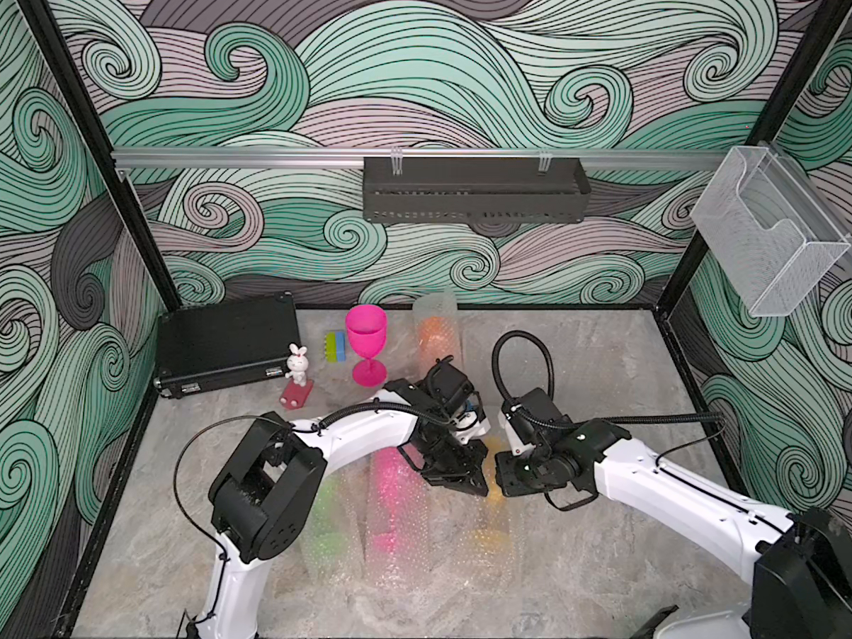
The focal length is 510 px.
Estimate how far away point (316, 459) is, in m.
0.521
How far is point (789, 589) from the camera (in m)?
0.409
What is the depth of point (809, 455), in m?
0.853
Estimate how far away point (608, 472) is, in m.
0.568
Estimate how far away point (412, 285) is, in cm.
122.3
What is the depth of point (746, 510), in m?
0.471
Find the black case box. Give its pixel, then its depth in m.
(253, 338), 1.160 m
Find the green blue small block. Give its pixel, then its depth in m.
(333, 344), 1.164 m
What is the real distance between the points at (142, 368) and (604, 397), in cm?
99.4
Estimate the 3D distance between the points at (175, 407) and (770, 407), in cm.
113.8
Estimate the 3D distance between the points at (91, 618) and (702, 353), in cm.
126.7
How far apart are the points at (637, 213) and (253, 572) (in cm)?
100.1
